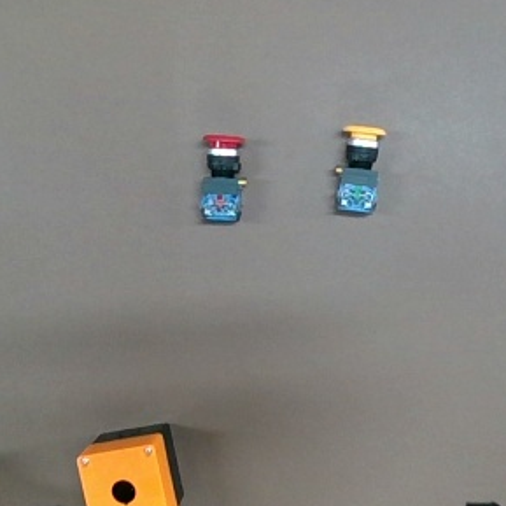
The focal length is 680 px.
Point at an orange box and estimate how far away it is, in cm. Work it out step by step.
Pixel: (128, 468)
Edges: (82, 491), (176, 472)
Size in the image = √((176 − 82)² + (491 − 472)²) = 96 px
True size ≈ 8.4 cm
Distance from the camera = focal length × true size / size in the image = 680 × 8.4 / 96 = 59.5 cm
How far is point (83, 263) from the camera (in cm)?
64.7
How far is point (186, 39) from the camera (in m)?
0.626
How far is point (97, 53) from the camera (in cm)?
62.8
